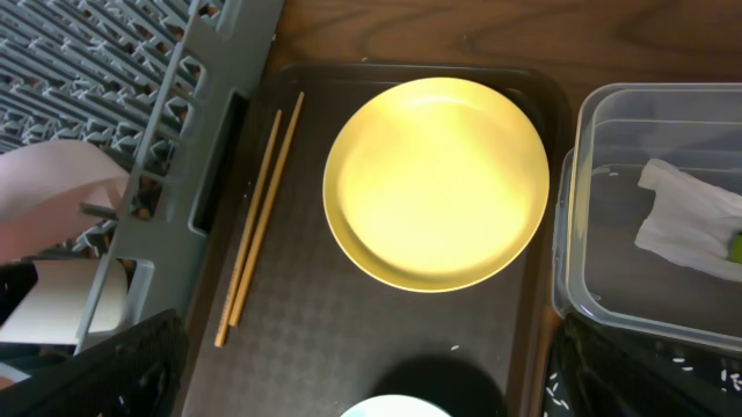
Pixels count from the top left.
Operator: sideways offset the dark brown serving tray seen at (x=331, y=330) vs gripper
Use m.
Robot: Roughly 0.033 m left for the dark brown serving tray seen at (x=331, y=330).
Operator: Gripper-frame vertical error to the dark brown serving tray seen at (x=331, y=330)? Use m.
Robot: The up/down move of the end effector in its own frame that lines it up with the dark brown serving tray seen at (x=331, y=330) is 0.161 m down.
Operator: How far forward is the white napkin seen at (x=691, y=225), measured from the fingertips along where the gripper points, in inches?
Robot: 6.0 in forward.
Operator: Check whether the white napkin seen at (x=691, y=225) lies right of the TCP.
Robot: Yes.
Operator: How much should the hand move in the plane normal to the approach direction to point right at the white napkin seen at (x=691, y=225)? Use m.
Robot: Aligning the claw with the white napkin seen at (x=691, y=225) in gripper coordinates takes 0.217 m right and 0.044 m down.
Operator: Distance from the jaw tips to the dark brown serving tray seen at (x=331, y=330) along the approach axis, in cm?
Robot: Around 17.9 cm to go.
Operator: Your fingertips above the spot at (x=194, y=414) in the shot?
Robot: Yes.
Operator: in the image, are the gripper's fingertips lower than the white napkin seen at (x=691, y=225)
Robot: Yes.
